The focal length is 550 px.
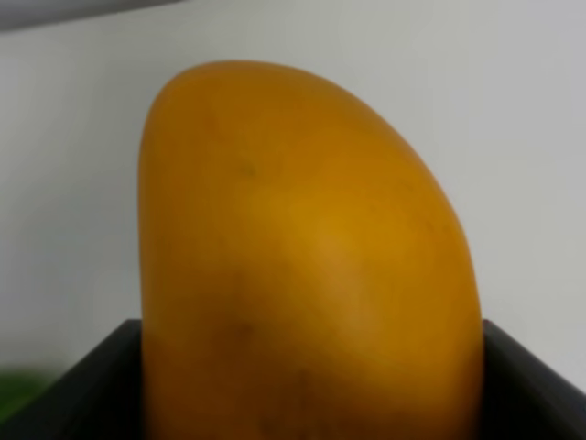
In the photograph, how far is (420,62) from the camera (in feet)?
0.90

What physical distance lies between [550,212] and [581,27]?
0.295ft

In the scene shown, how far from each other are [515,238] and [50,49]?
0.851ft

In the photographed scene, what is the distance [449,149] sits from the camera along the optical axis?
27.3cm

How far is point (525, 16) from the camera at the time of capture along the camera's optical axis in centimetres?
27.0

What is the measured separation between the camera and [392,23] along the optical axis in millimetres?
278

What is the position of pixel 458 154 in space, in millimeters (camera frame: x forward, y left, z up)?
(272, -82, 34)

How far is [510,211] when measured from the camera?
0.27m

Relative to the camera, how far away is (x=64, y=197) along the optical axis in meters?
0.29

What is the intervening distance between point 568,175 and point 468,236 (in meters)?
0.05

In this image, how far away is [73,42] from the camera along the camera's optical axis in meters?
0.30

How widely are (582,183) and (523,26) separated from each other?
8.1cm

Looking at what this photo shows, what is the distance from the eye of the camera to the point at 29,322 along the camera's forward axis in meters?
0.30

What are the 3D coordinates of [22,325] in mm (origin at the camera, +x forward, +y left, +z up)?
(306, 147, -56)

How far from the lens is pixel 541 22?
0.884 feet

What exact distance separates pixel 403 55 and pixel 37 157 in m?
0.20

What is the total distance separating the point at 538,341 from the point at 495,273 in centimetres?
3.6

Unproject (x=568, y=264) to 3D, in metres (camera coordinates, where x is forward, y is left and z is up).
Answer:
(0.259, -0.129, -0.019)
